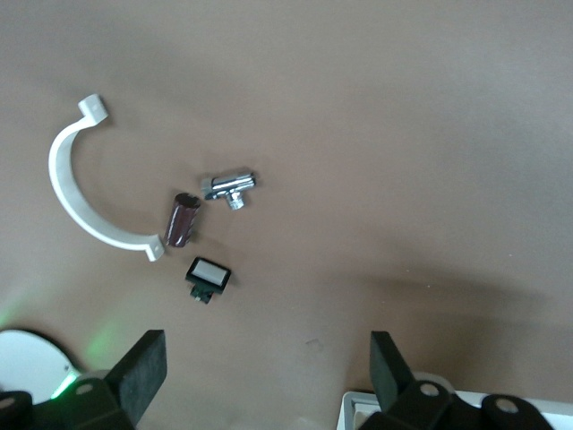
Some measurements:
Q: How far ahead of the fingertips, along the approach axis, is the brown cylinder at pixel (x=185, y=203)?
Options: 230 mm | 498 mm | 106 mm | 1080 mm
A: 230 mm
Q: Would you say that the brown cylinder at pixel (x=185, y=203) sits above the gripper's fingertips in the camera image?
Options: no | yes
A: yes
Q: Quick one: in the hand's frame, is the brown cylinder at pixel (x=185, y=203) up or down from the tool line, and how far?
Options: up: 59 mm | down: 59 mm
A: up: 59 mm
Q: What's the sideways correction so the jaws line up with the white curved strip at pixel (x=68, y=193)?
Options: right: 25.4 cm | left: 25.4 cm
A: left: 25.4 cm
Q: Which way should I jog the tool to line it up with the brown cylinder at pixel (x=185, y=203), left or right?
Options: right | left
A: left
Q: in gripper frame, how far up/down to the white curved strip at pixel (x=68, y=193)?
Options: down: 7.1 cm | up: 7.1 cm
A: up: 7.1 cm
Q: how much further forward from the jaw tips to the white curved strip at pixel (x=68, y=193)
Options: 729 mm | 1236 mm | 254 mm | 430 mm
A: 254 mm
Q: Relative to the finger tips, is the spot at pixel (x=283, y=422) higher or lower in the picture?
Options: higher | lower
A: lower
